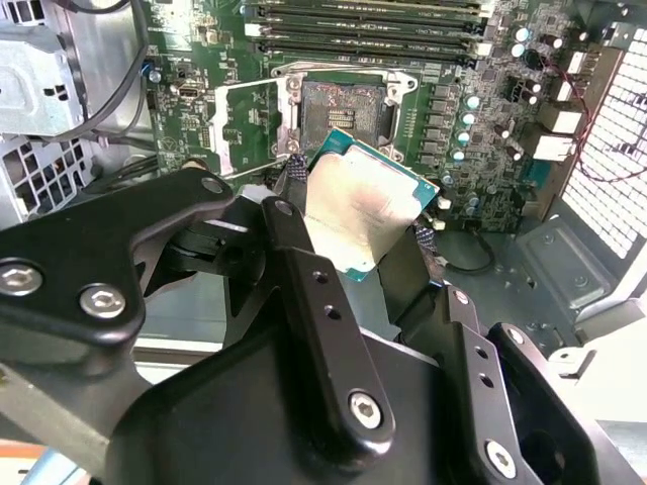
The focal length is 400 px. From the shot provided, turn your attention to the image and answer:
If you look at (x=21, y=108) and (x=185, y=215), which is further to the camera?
(x=21, y=108)

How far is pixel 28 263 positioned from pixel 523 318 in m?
0.273

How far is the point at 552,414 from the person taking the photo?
0.089 metres

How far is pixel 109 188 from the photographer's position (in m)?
0.345

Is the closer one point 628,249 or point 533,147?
point 628,249

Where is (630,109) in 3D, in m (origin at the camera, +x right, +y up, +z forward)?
(0.179, 0.076, 0.230)

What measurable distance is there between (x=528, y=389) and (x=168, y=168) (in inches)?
11.87

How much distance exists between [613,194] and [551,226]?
5.0 centimetres

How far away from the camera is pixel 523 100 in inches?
11.25

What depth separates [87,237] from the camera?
2.77 inches

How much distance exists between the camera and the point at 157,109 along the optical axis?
0.296 meters

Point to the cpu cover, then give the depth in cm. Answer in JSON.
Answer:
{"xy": [215, 121], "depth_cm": 24.5}

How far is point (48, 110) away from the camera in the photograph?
21.6 cm

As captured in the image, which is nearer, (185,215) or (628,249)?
(185,215)

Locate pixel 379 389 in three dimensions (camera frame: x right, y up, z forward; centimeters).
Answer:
(1.0, -2.5, 6.6)

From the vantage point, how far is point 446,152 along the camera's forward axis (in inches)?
12.19

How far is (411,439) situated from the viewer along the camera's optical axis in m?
0.070

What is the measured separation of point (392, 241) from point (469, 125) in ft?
0.609
